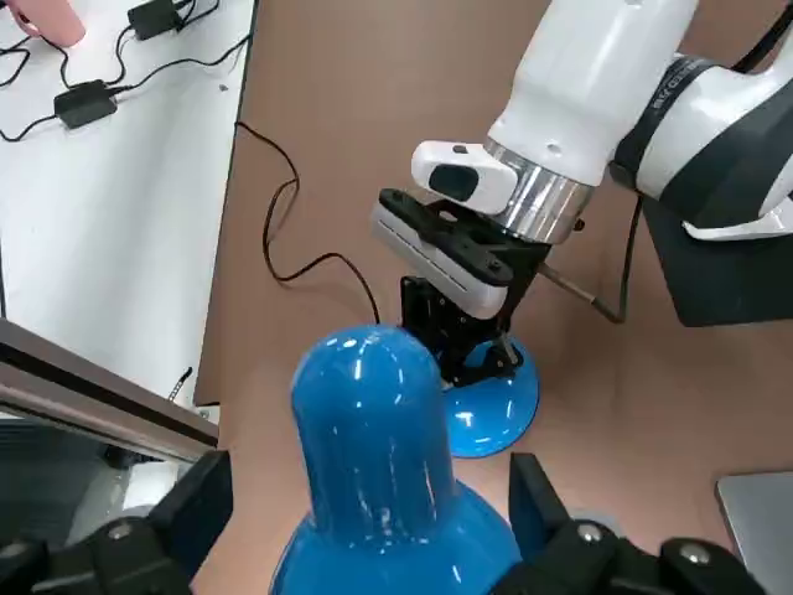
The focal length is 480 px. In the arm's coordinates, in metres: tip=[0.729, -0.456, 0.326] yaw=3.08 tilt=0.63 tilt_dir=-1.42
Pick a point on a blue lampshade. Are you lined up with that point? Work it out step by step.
Blue lampshade: pixel (373, 445)
Spot straight below the gripper: (373, 460)
Gap right in the picture ≈ 0.003 m
Gap up in the picture ≈ 0.002 m
Picture right, in the arm's axes = (cos(yaw), sin(yaw)) = (cos(3.08), sin(3.08)) = (-0.998, 0.062)
Picture up, in the arm's axes = (-sin(yaw), cos(yaw)) = (-0.062, -0.998)
Move = gap right × picture right + gap up × picture up = 0.003 × (-0.998, 0.062) + 0.002 × (-0.062, -0.998) = (-0.003, -0.002) m
New position = tip + move = (0.729, -0.456) + (-0.003, -0.002) = (0.726, -0.458) m
Length of the move = √((-0.003)² + (-0.002)²) = 0.004 m
Lined up (within 0.02 m)? 0.004 < 0.02, so yes
